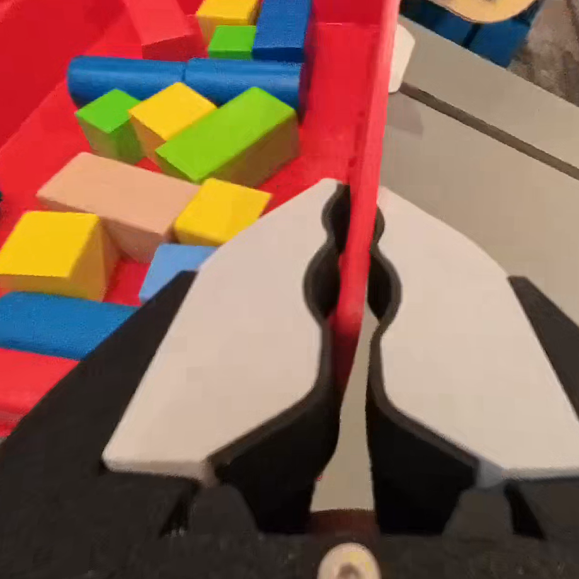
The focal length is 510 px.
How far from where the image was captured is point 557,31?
2.719 m

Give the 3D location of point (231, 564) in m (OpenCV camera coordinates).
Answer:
(-0.005, 0.026, 0.055)

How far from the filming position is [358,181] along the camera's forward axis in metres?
0.127

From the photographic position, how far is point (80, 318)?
18.5 centimetres

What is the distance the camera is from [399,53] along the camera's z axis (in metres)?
0.525

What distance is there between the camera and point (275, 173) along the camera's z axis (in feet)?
0.818

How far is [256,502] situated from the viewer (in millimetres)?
76

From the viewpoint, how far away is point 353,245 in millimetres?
115

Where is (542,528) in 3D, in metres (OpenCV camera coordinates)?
(0.029, 0.026, 0.058)

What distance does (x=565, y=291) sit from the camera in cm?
39.5

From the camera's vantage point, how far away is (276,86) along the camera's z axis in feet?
0.793

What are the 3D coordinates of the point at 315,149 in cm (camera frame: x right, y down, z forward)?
(1.6, -7.4, 25.6)
